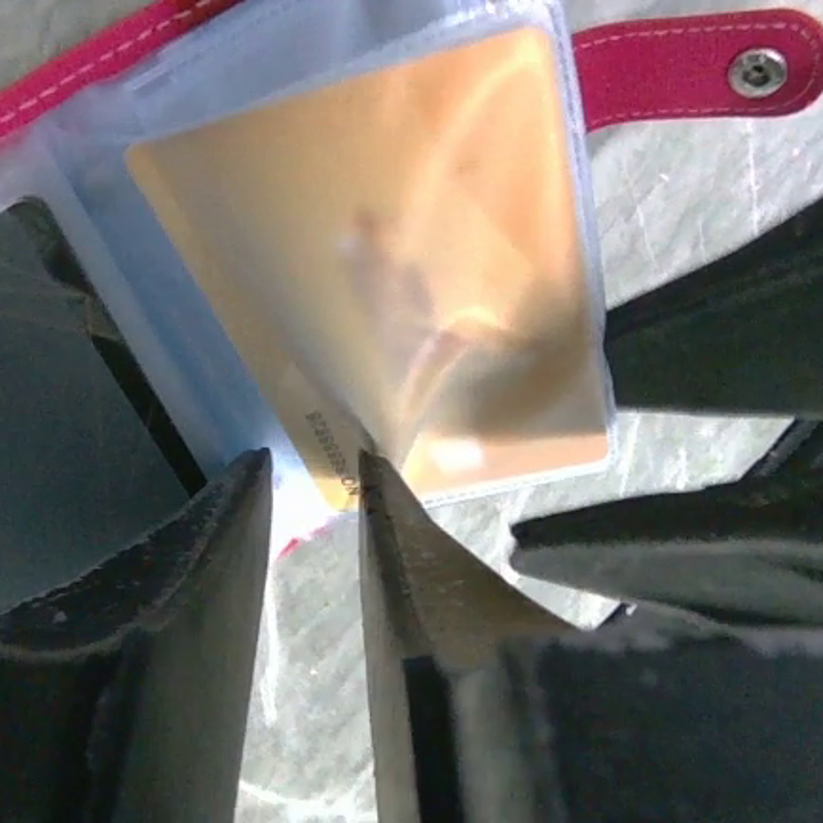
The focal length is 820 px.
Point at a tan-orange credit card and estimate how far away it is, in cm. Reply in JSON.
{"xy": [368, 205], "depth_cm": 10.9}
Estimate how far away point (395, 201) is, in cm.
10.8
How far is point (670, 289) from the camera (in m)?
0.125
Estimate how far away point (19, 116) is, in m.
0.105
